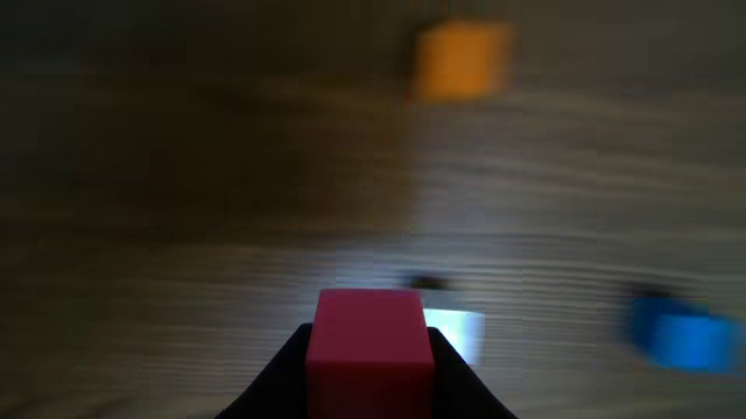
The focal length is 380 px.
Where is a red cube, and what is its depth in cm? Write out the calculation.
Location: (368, 359)
Edges: (307, 353), (431, 353)
Size in pixels = 431 − 307 = 124 px
True size ≈ 2.5 cm
Depth = focal length × true size ÷ size in pixels = 380 × 2.5 ÷ 124 = 7.7 cm
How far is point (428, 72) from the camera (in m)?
0.160
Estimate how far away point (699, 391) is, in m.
0.211
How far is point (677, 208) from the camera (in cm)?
19.5
